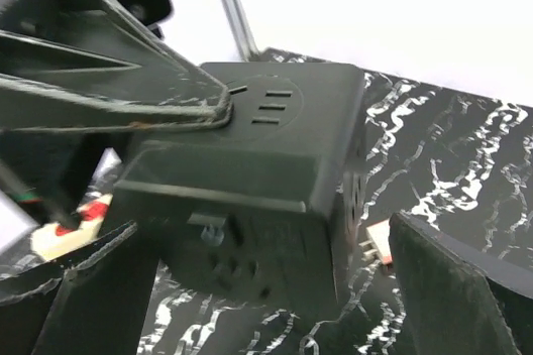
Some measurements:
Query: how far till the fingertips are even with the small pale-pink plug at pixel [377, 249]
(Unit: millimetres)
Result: about 135 mm
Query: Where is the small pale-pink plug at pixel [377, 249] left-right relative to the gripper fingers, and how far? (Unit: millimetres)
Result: 111 mm to the right
